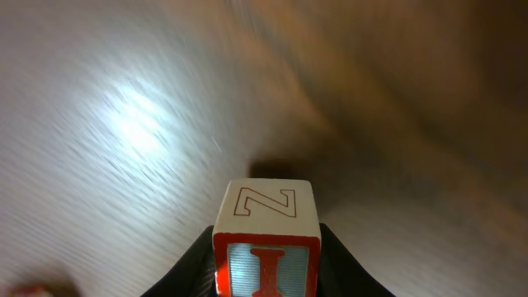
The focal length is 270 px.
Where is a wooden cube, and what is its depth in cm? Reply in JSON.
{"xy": [266, 232], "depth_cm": 7.3}
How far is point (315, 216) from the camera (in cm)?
8.1
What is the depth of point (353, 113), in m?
0.10
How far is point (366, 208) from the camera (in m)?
0.11
